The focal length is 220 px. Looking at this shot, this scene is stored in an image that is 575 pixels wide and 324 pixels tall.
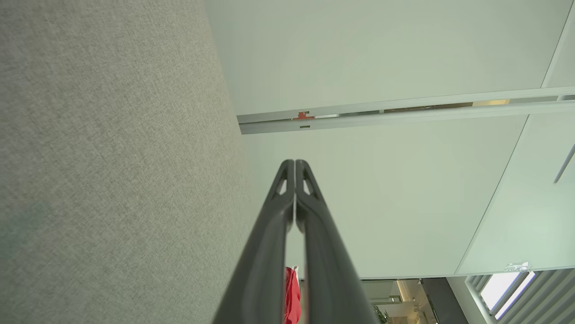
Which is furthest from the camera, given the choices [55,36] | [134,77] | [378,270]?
[378,270]

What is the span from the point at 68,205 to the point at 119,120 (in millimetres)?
68

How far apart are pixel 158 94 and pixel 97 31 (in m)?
0.07

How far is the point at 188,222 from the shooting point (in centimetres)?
23.9

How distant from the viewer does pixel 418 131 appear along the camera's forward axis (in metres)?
0.73

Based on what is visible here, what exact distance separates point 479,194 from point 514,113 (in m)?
0.35

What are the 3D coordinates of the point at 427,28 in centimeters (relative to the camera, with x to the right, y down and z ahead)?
(37.0, -33.1, 56.3)

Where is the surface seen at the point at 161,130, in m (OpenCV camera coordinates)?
(-0.120, -0.023, 0.207)

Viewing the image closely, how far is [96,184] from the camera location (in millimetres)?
144

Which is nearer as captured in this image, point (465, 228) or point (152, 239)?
point (152, 239)

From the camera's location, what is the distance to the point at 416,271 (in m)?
1.14

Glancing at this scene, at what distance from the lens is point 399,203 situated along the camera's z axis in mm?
906

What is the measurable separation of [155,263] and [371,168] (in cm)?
77.2

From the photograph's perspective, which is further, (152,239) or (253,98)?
(253,98)

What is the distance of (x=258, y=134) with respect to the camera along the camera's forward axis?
2.604 feet

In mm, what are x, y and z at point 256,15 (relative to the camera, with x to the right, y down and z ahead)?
(-85, -378, 592)

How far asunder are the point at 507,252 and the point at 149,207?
1.54 metres

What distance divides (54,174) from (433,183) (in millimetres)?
1008

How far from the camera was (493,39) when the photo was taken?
558mm

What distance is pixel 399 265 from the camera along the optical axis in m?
1.13

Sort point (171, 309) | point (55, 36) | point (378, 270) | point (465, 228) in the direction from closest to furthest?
1. point (55, 36)
2. point (171, 309)
3. point (465, 228)
4. point (378, 270)

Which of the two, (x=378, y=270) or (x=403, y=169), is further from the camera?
(x=378, y=270)

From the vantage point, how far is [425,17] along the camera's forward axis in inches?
21.68
